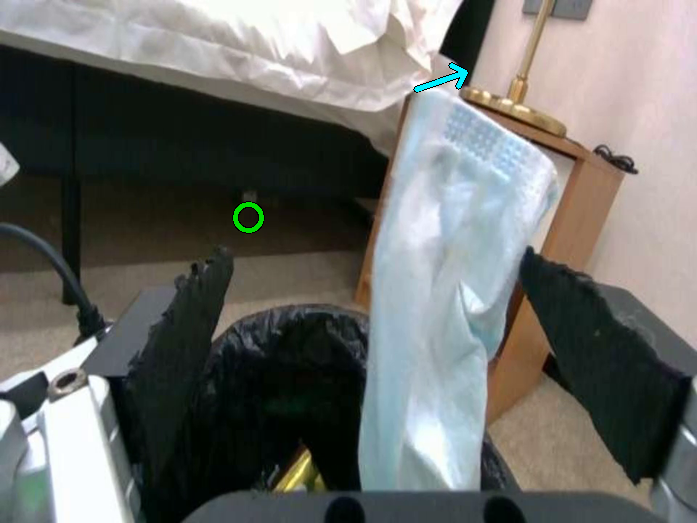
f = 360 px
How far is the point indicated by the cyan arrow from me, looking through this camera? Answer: 43.9 inches
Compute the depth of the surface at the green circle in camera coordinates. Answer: 45.7 inches
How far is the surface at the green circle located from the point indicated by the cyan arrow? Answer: 30.6 inches
